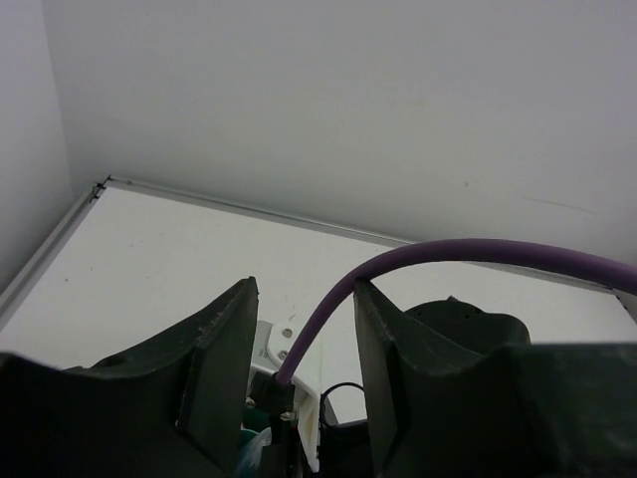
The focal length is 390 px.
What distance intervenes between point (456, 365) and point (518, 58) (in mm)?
698

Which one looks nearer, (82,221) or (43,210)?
(82,221)

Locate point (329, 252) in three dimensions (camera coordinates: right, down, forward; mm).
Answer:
(14, 23, 712)

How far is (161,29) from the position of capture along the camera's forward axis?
0.59 metres

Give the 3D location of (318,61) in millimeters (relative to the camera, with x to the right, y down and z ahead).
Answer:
(-5, -284, 619)

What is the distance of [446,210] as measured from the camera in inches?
32.03

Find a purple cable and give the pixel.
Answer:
(478, 254)

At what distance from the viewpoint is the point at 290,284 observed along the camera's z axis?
62.9 centimetres

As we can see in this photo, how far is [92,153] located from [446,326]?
2.445 ft

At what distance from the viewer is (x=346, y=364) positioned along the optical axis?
547 mm

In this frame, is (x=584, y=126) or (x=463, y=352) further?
(x=584, y=126)

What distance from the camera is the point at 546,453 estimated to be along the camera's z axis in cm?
3.1

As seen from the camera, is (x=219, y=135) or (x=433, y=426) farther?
(x=219, y=135)

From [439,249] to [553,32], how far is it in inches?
26.02

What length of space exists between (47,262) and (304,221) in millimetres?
423

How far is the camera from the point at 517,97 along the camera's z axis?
661 millimetres

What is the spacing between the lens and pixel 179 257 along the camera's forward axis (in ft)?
2.00

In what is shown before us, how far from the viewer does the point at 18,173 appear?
58.4 cm
